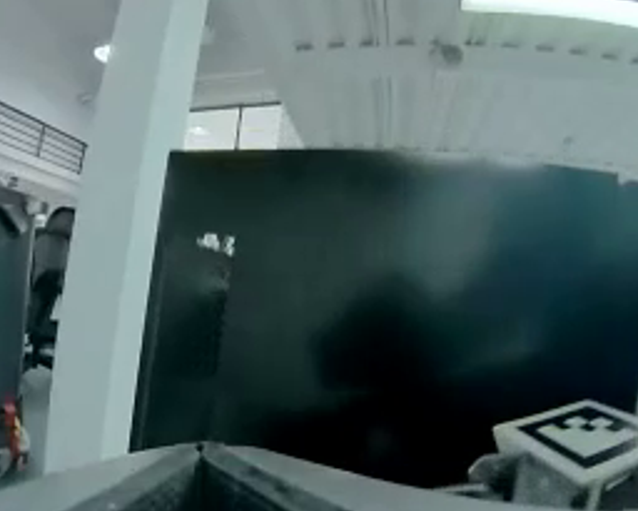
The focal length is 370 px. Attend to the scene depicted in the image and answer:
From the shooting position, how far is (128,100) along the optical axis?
3.345 feet

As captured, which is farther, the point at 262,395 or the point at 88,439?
the point at 88,439

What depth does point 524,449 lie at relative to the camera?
146 mm

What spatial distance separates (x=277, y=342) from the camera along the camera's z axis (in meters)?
0.270

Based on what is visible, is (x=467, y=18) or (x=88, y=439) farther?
(x=467, y=18)

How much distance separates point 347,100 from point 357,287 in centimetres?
359.4

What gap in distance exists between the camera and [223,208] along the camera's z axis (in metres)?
0.283

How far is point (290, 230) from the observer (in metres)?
0.277

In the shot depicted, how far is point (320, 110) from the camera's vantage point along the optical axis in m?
3.548

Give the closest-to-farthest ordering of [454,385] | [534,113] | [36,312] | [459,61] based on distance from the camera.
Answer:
[454,385]
[36,312]
[459,61]
[534,113]

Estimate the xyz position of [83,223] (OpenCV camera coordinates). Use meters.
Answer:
(-0.712, -0.106, 1.000)

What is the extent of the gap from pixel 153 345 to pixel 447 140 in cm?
441.7

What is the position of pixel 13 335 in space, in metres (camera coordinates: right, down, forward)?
(-1.012, 0.281, 0.979)

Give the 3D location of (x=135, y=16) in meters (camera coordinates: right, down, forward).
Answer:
(-0.573, -0.842, 1.062)

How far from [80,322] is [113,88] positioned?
776mm

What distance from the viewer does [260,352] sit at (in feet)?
0.887

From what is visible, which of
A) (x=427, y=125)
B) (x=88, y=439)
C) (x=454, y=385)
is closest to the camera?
(x=454, y=385)

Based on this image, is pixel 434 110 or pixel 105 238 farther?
pixel 434 110

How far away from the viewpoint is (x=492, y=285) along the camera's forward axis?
0.863ft

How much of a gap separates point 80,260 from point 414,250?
105.6 cm

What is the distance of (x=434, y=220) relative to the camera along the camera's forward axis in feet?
0.886

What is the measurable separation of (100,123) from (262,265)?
1082 millimetres

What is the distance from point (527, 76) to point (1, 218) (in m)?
3.126
